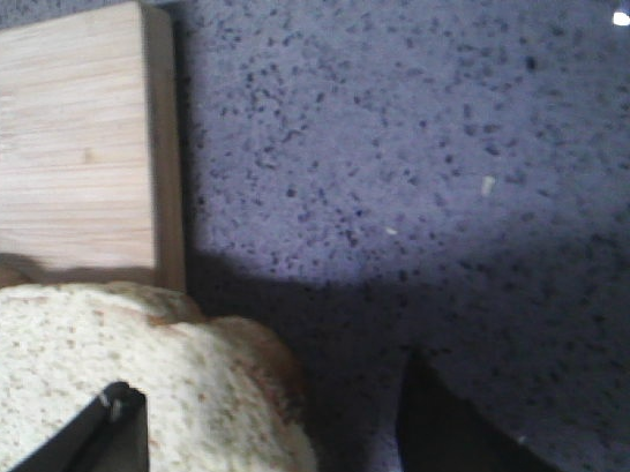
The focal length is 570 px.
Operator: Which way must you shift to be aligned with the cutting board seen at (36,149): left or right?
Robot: Left!
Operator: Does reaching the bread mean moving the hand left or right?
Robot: Left, that's it.
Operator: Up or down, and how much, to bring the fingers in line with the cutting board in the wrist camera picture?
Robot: A correction of 1.6 inches up.
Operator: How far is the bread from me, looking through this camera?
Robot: Roughly 6.8 inches from the viewpoint.
